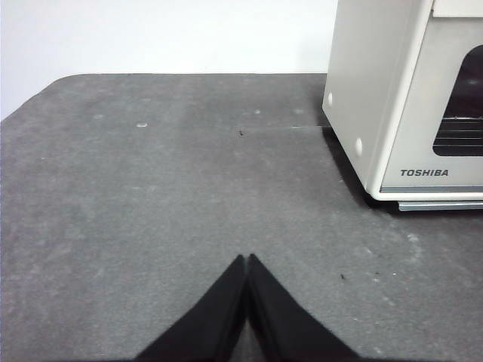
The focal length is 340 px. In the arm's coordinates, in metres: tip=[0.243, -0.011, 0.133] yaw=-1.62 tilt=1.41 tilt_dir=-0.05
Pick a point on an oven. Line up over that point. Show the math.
Oven: pixel (407, 98)
Spot straight below the gripper: below the image
Error right in the image ≈ 0.117 m
Error up in the image ≈ 0.154 m
Image right, in the arm's axes = (cos(yaw), sin(yaw)) = (cos(-1.62), sin(-1.62)) = (-0.049, -0.999)
Image up, in the arm's axes = (-sin(yaw), cos(yaw)) = (0.999, -0.049)
Move = error right · image right + error up · image up = 0.117 · (-0.049, -0.999) + 0.154 · (0.999, -0.049) = (0.148, -0.124) m
New position = tip + move = (0.243, -0.011) + (0.148, -0.124) = (0.391, -0.135) m
Distance to move = √(0.148² + (-0.124)²) = 0.193 m
Lined up before the move (within 0.02 m)? 0.193 ≥ 0.02, so no
